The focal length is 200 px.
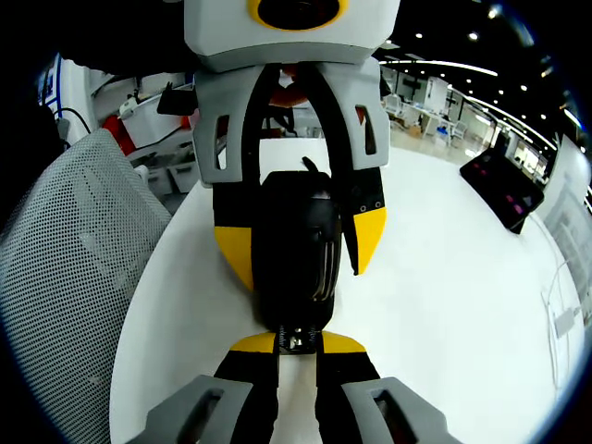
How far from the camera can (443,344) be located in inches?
4.36

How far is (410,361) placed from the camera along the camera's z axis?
4.18 inches

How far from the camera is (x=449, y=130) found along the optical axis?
2.799 metres

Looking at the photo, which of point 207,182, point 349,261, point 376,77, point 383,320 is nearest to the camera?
point 376,77

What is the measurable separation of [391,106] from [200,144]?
178.52 inches

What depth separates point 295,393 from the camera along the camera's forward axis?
3.80 inches

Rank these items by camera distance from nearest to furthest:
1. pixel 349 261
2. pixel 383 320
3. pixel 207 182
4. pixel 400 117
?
pixel 207 182, pixel 383 320, pixel 349 261, pixel 400 117

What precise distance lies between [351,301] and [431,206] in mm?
210

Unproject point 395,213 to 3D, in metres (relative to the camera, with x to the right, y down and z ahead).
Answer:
(0.127, -0.028, 0.233)

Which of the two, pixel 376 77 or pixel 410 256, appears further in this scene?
pixel 410 256

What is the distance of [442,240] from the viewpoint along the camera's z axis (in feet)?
0.642

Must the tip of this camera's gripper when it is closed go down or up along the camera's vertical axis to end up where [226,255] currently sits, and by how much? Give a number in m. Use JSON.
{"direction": "up", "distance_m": 0.049}

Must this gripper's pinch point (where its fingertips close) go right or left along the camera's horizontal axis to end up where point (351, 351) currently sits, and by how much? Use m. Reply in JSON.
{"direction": "right", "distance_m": 0.022}

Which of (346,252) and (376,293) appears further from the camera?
(346,252)

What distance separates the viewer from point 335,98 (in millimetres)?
77

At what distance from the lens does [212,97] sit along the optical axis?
77 millimetres

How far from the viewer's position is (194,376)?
0.099 meters

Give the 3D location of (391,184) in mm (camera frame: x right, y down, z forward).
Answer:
(153, -82, 287)

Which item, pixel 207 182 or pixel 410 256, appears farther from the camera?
pixel 410 256

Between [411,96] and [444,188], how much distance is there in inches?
209.01

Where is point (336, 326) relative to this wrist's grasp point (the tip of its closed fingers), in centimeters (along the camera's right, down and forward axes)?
(2.5, 0.7, 0.8)

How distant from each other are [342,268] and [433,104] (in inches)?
199.77

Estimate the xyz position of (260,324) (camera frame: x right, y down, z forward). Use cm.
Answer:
(-2.8, 6.7, 13.5)

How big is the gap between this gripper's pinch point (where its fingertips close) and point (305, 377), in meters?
0.039

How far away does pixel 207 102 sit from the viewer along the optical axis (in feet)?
0.256

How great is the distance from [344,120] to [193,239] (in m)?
0.188

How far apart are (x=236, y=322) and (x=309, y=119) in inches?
45.49
